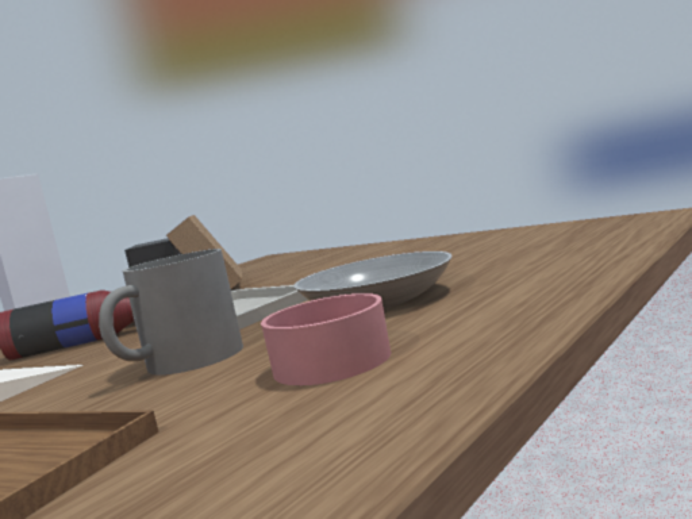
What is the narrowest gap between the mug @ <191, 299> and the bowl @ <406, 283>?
Around 6.7 cm
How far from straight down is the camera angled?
Around 83°
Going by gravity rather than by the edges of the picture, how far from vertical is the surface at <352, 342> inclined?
Around 1°
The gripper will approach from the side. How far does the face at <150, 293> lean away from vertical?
Around 0°
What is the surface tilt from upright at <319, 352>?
Around 1°
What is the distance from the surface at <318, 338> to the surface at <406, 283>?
Around 17.1 cm
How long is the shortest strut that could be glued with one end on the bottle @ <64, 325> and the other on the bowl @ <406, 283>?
Around 19.7 cm
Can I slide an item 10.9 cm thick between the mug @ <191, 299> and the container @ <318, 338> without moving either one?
No
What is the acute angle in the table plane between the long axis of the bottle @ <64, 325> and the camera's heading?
Around 81°
